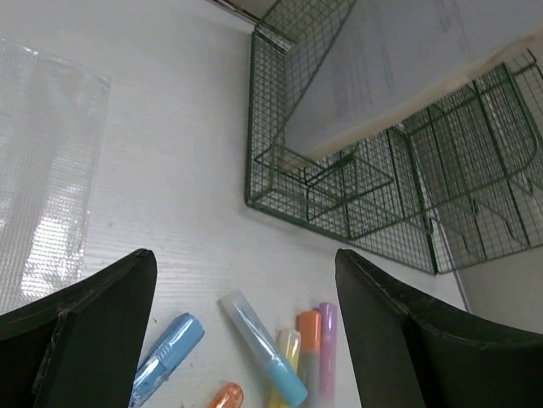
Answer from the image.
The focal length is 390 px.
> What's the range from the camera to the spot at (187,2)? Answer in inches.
20.7 in
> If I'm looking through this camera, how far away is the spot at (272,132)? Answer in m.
0.525 m
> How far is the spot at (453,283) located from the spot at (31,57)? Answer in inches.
27.6 in
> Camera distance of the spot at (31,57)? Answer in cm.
34.3 cm
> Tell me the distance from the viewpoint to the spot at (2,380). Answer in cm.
5.8 cm
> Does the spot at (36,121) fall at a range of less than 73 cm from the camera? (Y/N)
Y
